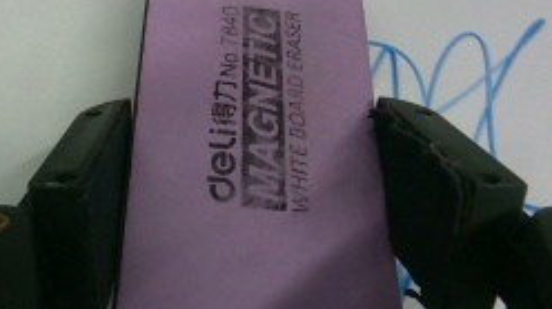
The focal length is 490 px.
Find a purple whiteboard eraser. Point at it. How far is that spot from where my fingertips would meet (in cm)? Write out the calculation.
Where the fingertips would meet: at (250, 129), depth: about 11.2 cm
Purple whiteboard eraser: at (261, 294), depth: about 7.8 cm
Forward = object depth - fingertip depth = 7.8 - 11.2 = -3.4 cm
Right of the fingertips: about -0.1 cm
Down from the fingertips: about 2.6 cm
Straight-line distance = sqrt(forward^2 + right^2 + down^2) = sqrt((-3.4)^2 + (-0.1)^2 + 2.6^2) = 4.3 cm
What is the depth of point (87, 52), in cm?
13.9
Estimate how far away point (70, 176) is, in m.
0.07
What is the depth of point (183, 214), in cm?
8.1
